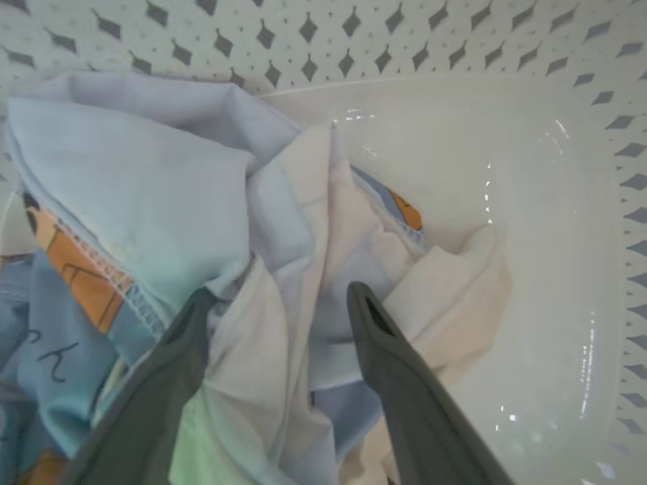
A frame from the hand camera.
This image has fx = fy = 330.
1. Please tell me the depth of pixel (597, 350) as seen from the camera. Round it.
13 centimeters
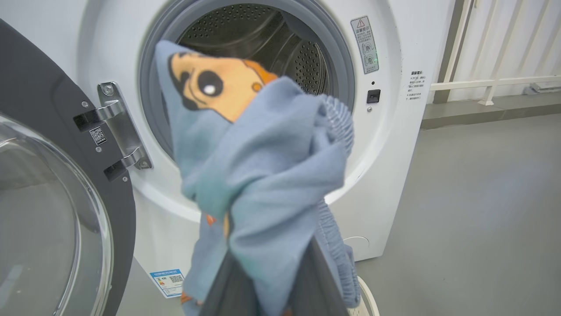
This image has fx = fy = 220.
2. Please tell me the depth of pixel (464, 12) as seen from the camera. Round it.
113 centimeters
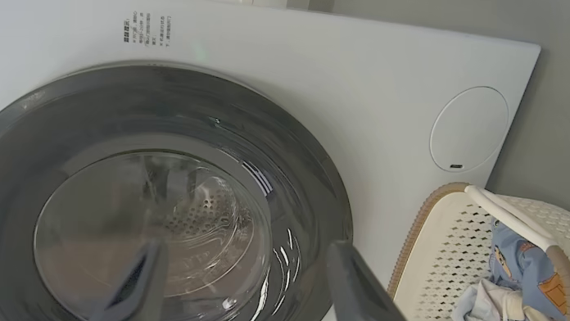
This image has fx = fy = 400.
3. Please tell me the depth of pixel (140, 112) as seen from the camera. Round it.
37 centimeters
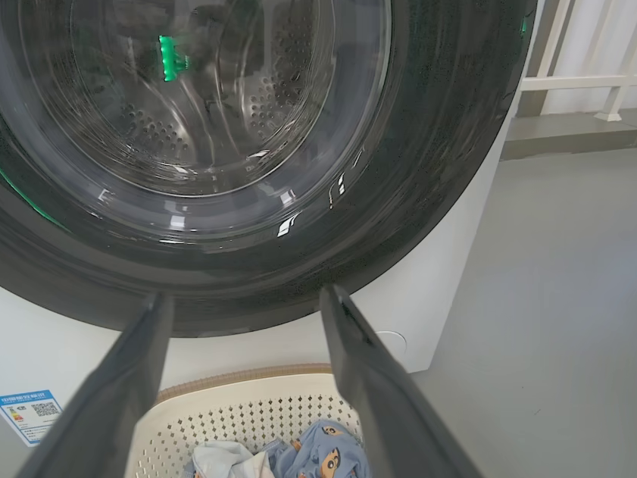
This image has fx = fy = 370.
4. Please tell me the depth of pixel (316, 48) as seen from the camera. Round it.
32 centimeters
